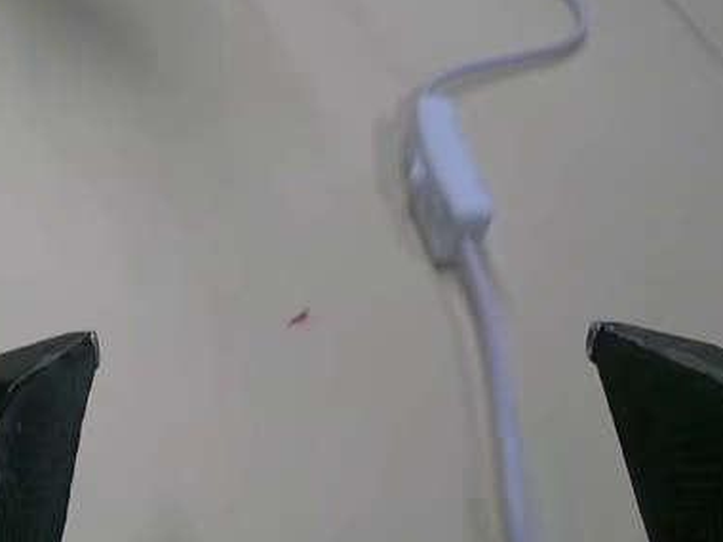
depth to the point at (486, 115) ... 30 cm
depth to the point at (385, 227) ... 25 cm
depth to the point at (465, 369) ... 23 cm
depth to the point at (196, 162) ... 25 cm
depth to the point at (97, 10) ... 29 cm
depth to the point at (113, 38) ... 28 cm
